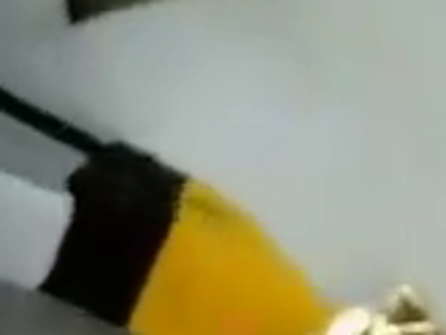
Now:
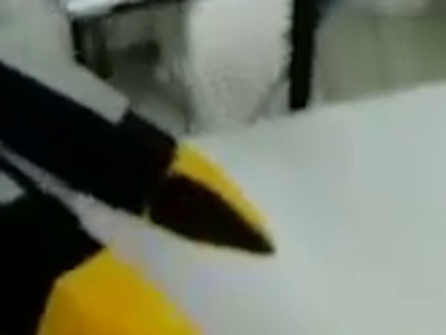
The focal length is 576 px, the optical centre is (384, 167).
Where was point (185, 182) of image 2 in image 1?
moved
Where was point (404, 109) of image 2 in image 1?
out of view
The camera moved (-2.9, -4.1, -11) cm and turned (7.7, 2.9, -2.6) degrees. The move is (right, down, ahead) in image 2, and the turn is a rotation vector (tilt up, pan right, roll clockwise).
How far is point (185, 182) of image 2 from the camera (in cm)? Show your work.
In image 1: it moved, so can't triangulate
Depth ≈ 17.9 cm
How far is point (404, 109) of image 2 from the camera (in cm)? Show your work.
In image 1: out of view, so can't triangulate
Depth ≈ 54.3 cm
